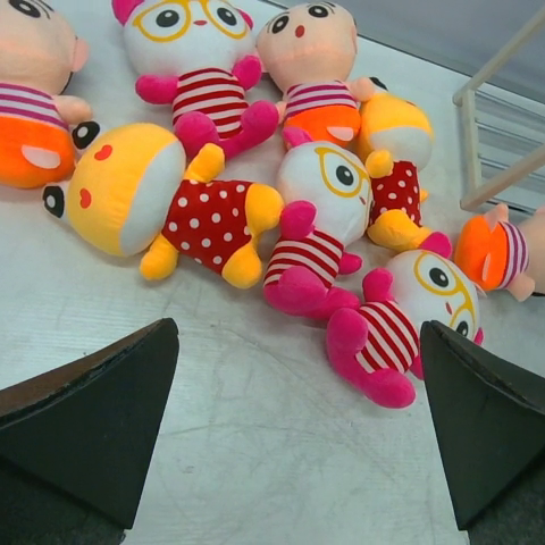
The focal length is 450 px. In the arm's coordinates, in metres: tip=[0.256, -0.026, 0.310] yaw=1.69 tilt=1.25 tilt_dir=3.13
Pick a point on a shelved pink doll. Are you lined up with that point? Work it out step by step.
Shelved pink doll: at (190, 50)
Where the gripper would land if lowered vertically: (194, 394)
Gap right in the image ≈ -0.046 m
Gap up in the image ≈ 0.316 m
Image right, in the arm's axes = (cos(yaw), sin(yaw)) = (cos(1.69), sin(1.69)) = (-0.119, 0.993)
Image up, in the arm's axes = (-sin(yaw), cos(yaw)) = (-0.993, -0.119)
Move = gap right * image right + gap up * image up = -0.046 * (-0.119, 0.993) + 0.316 * (-0.993, -0.119) = (-0.308, -0.083) m
Goal = tip + move = (0.256, -0.026) + (-0.308, -0.083) = (-0.052, -0.109) m
Length of the move = sqrt((-0.308)^2 + (-0.083)^2) = 0.319 m
Lined up (within 0.02 m)? 0.319 >= 0.02, so no
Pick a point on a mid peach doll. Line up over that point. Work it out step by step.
Mid peach doll: at (18, 53)
Where the gripper would land if lowered vertically: (194, 394)
Gap right in the image ≈ -0.176 m
Gap up in the image ≈ 0.255 m
Image right, in the arm's axes = (cos(yaw), sin(yaw)) = (cos(1.69), sin(1.69)) = (-0.119, 0.993)
Image up, in the arm's axes = (-sin(yaw), cos(yaw)) = (-0.993, -0.119)
Move = gap right * image right + gap up * image up = -0.176 * (-0.119, 0.993) + 0.255 * (-0.993, -0.119) = (-0.232, -0.205) m
Goal = tip + move = (0.256, -0.026) + (-0.232, -0.205) = (0.024, -0.231) m
Length of the move = sqrt((-0.232)^2 + (-0.205)^2) = 0.310 m
Lined up to begin with (within 0.02 m)? 0.310 >= 0.02, so no
